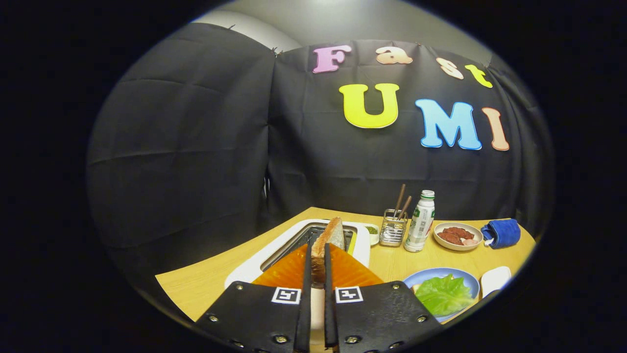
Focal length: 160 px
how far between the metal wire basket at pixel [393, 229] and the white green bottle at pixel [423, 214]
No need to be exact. Approximately 112 mm.
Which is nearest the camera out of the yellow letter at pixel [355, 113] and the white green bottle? The white green bottle.
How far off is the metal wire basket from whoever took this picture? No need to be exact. Approximately 406 mm.
